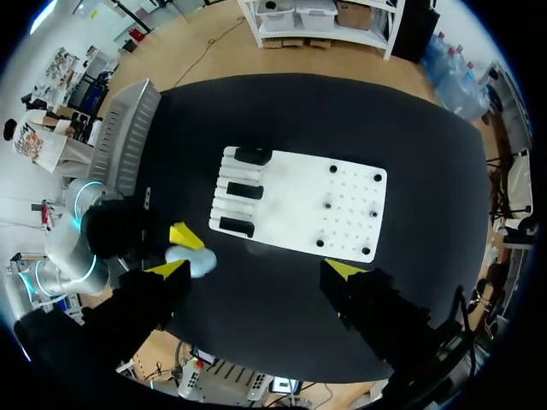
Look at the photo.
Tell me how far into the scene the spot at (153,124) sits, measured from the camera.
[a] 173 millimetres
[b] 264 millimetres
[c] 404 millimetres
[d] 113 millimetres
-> c
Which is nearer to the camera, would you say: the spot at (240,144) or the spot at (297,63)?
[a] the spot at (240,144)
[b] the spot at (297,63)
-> a
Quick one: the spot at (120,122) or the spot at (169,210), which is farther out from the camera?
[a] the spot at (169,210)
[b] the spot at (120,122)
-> b
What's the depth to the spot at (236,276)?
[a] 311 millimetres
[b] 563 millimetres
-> a
